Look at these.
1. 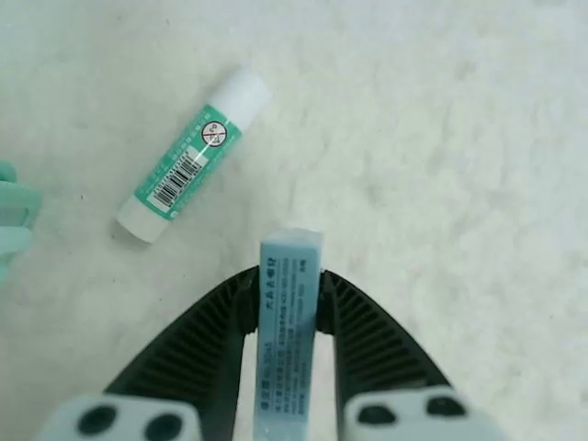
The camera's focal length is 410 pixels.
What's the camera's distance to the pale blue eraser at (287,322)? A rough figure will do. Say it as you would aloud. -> one hundred twenty-six millimetres
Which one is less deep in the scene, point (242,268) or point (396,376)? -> point (396,376)
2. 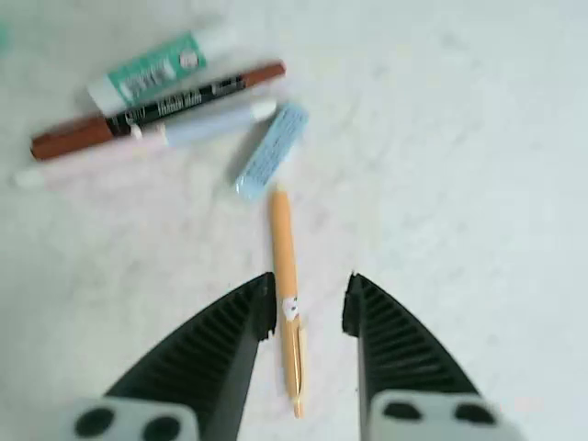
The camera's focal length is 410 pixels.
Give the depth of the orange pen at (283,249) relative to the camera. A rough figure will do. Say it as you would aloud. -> two hundred forty-one millimetres
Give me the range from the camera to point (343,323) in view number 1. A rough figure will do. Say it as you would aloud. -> one hundred eight millimetres
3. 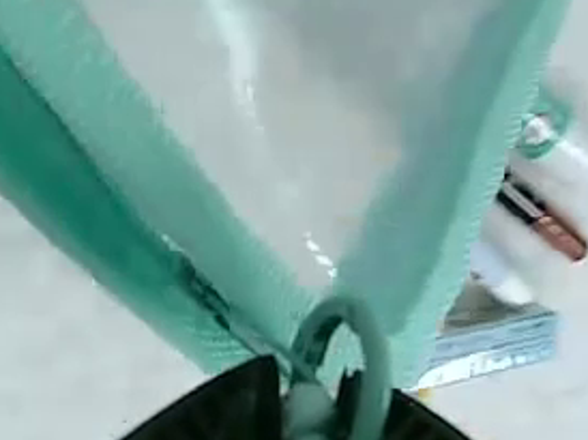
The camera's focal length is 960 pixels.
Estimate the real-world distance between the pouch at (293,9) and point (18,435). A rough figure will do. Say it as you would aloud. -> one hundred twenty-eight millimetres
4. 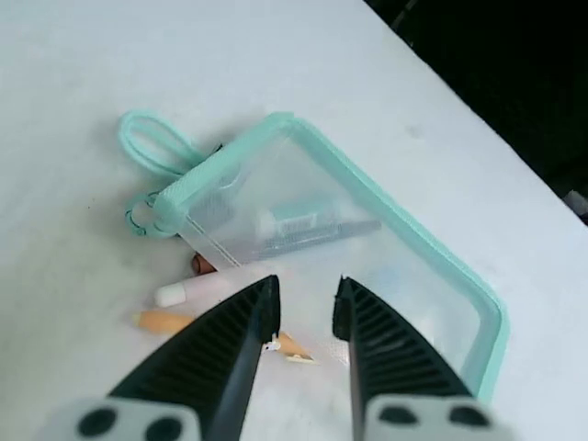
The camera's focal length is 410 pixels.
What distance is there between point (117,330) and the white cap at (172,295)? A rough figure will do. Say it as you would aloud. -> thirty-two millimetres
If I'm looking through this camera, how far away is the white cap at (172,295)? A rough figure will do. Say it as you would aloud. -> two hundred twenty-eight millimetres
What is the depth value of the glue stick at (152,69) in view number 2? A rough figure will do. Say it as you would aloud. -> two hundred fourteen millimetres
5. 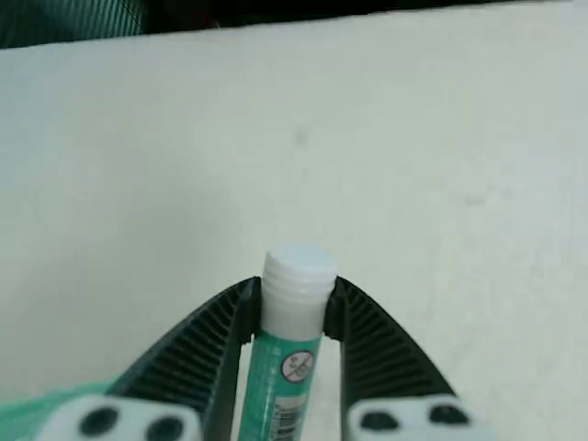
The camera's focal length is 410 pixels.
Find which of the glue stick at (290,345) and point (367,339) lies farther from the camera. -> the glue stick at (290,345)
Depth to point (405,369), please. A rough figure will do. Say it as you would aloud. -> ninety-two millimetres
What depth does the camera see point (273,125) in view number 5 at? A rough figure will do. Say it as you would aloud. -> three hundred thirty-three millimetres
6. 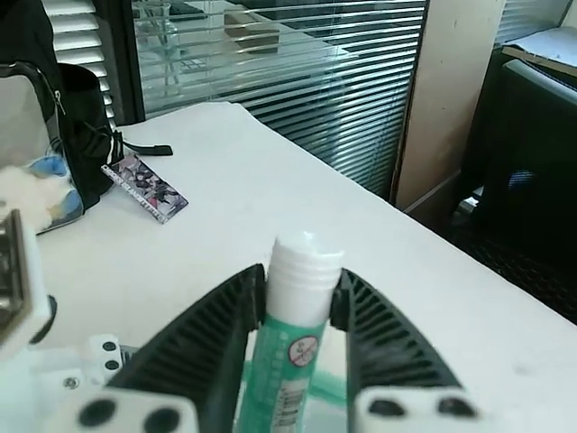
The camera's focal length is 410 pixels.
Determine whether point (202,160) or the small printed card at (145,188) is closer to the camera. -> the small printed card at (145,188)
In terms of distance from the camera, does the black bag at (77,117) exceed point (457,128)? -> no
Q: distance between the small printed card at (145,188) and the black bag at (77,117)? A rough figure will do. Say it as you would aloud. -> one hundred millimetres
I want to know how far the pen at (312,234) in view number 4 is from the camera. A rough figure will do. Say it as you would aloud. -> two hundred eighty-three millimetres
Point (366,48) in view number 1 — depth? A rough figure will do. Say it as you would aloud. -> one hundred eighty-five millimetres
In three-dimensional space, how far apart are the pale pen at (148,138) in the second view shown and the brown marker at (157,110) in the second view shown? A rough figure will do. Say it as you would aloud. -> seventeen millimetres
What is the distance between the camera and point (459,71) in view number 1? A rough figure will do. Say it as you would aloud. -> one hundred eighty-three millimetres
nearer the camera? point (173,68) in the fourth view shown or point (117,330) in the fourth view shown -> point (117,330) in the fourth view shown
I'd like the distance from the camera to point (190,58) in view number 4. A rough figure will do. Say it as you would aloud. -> three hundred fifteen millimetres
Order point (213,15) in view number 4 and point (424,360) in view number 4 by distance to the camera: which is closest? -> point (424,360) in view number 4
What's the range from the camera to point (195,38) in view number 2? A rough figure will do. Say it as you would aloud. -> two hundred twenty millimetres
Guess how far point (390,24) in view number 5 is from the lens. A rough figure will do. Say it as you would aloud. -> three hundred thirty millimetres
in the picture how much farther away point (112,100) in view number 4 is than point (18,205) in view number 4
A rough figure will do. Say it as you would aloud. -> fifty-one millimetres
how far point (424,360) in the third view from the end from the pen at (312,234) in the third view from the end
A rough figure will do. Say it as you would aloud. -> one hundred ninety-one millimetres
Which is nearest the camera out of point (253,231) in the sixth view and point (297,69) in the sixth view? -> point (253,231) in the sixth view
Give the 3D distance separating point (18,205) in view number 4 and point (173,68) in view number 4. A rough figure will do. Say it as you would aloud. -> one hundred forty-four millimetres
